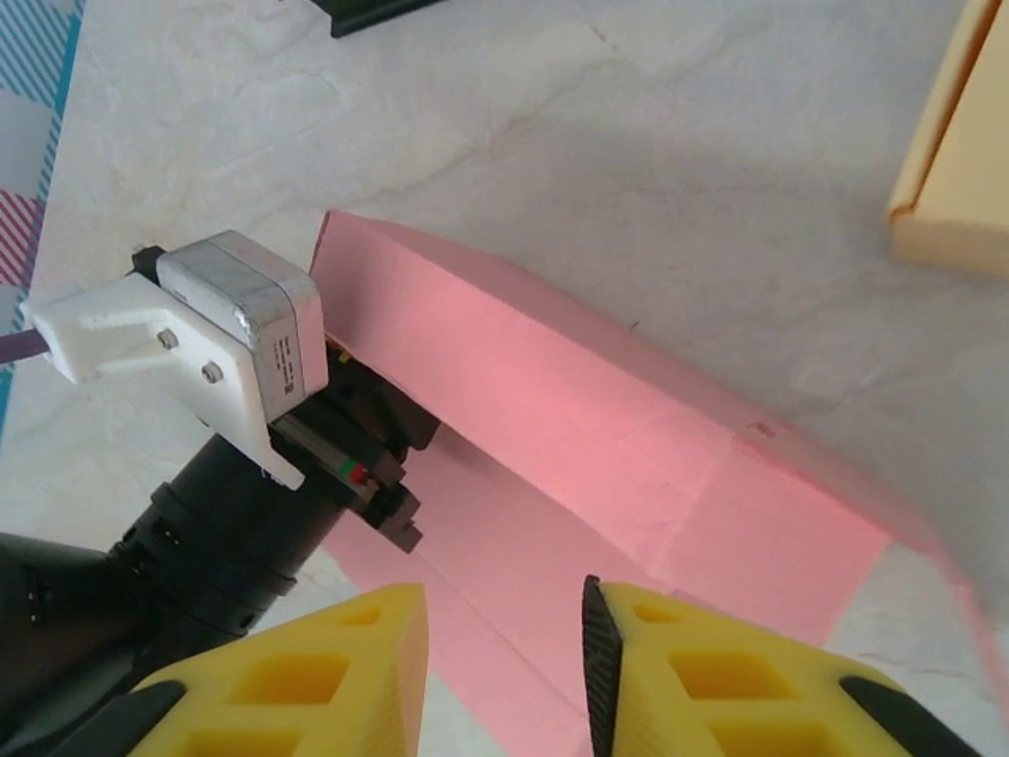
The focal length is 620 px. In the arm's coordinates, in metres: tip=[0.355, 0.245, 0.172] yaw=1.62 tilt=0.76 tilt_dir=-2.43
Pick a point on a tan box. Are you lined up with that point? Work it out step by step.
Tan box: at (951, 196)
Spot straight below the gripper: (658, 545)
Gap right in the image ≈ 0.072 m
Gap up in the image ≈ 0.091 m
Image right, in the arm's axes = (cos(yaw), sin(yaw)) = (cos(1.62), sin(1.62)) = (-0.049, 0.999)
Image up, in the arm's axes = (-sin(yaw), cos(yaw)) = (-0.999, -0.049)
Move = gap right × image right + gap up × image up = 0.072 × (-0.049, 0.999) + 0.091 × (-0.999, -0.049) = (-0.094, 0.067) m
Target = tip + move = (0.355, 0.245) + (-0.094, 0.067) = (0.261, 0.312) m
Length of the move = √((-0.094)² + 0.067²) = 0.115 m
Lined up (within 0.02 m)? 0.115 ≥ 0.02, so no
